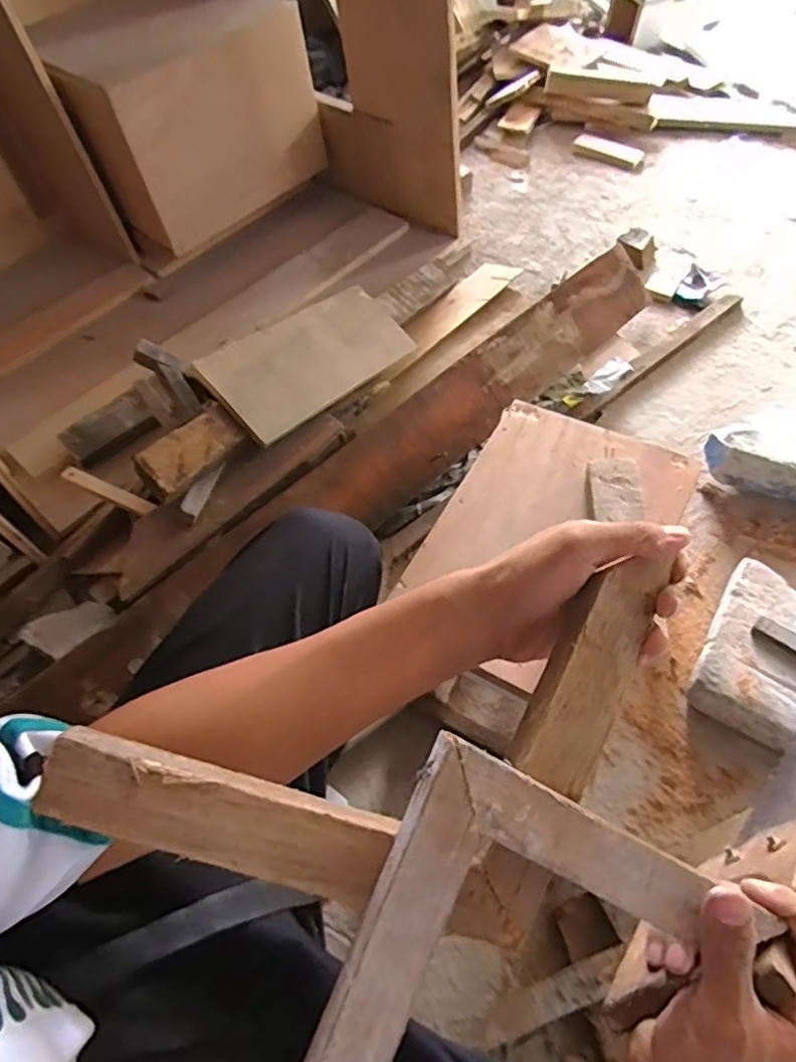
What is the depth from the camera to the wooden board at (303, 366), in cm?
93.8
